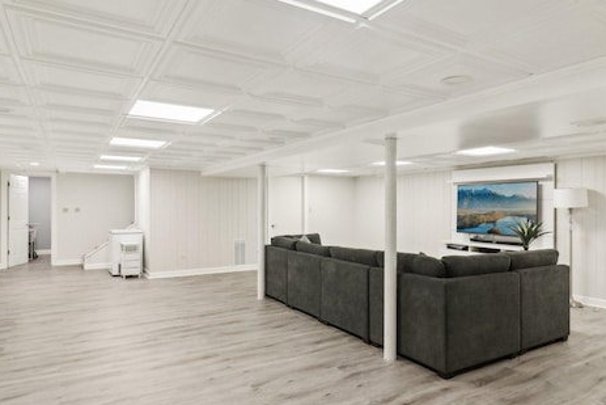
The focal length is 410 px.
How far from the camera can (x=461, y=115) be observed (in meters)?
3.19

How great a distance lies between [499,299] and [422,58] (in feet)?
8.10

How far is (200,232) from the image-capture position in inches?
371

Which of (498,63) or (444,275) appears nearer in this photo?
(498,63)

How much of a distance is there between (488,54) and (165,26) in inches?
69.2

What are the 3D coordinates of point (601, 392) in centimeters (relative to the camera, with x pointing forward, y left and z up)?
(308, -237, -150)

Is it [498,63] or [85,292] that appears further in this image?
[85,292]

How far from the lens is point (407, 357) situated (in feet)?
12.7

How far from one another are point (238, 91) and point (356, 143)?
1.78m

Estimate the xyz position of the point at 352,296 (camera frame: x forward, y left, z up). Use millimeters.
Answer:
(4579, -566, -1061)

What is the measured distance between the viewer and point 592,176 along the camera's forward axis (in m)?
5.95

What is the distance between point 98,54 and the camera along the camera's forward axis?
2.51 metres

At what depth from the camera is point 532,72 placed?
8.53ft

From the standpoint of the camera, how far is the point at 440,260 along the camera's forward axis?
12.4 ft

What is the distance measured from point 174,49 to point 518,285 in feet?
11.8

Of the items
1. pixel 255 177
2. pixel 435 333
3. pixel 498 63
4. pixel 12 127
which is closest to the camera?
pixel 498 63

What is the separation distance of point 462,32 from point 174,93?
7.07 feet

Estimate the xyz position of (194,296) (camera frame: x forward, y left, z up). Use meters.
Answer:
(6.92, 1.78, -1.57)

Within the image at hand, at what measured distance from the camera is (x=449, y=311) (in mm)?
3458

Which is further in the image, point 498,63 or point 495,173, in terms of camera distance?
point 495,173

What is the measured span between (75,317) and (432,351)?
4685 millimetres

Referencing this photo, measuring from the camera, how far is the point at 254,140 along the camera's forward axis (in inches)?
211

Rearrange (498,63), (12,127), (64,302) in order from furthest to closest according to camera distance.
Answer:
(64,302), (12,127), (498,63)
